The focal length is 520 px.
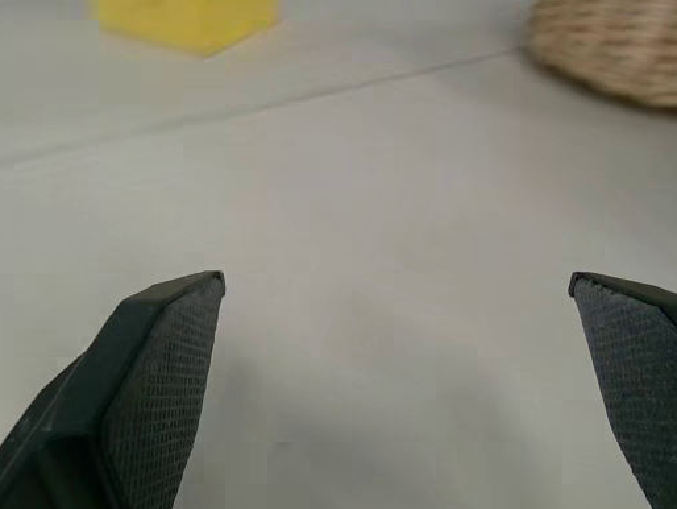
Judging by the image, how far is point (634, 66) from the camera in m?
0.326

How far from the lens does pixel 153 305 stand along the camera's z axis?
0.077m

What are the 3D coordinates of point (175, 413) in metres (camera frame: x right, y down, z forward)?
(-0.024, 0.024, 0.079)

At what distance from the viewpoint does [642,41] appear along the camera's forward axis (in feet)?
1.046

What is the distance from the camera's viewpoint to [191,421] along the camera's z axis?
0.085 metres

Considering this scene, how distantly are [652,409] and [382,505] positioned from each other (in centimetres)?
7.0

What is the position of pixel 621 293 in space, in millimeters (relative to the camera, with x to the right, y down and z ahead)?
(47, 6, 84)

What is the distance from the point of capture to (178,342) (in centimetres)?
8.1

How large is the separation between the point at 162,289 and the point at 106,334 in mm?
16

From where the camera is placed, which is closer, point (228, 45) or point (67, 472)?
point (67, 472)

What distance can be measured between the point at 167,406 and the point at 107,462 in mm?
16

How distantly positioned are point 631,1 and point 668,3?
2.0 cm

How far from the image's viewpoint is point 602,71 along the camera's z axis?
1.108 ft

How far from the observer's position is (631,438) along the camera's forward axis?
8.2cm

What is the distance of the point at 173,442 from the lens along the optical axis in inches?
3.04

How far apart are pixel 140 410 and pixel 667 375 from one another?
0.073 meters

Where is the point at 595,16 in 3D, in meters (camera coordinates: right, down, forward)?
(0.168, -0.156, 0.331)

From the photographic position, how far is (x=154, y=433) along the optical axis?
71 mm
